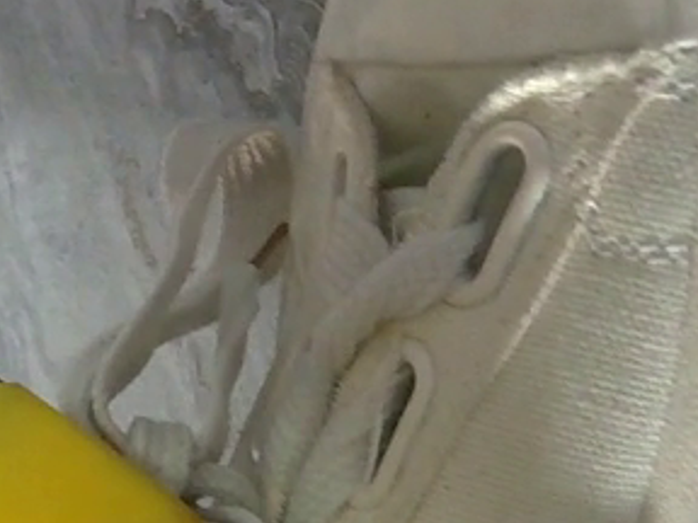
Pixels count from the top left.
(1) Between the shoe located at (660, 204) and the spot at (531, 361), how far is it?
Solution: 2.4 cm
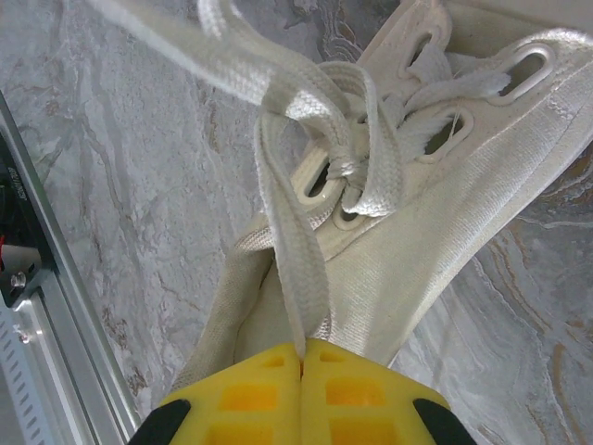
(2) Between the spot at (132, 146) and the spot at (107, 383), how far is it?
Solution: 18.3 cm
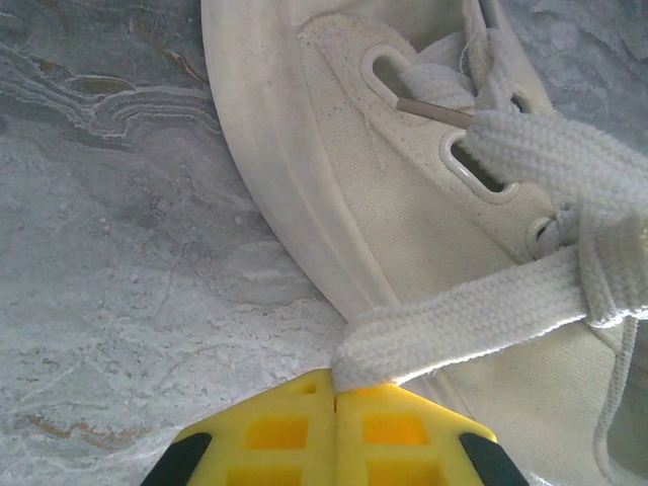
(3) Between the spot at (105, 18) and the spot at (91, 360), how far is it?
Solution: 10.3 cm
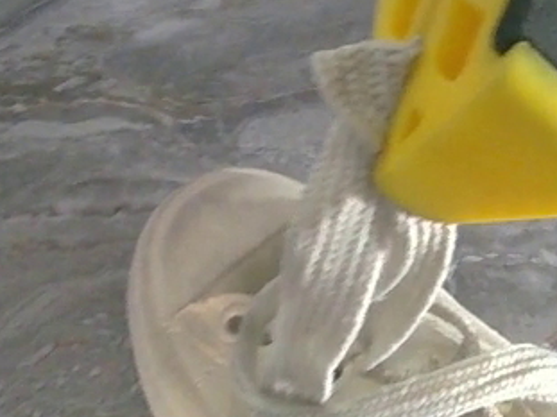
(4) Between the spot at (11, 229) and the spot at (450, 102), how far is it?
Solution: 26.2 cm
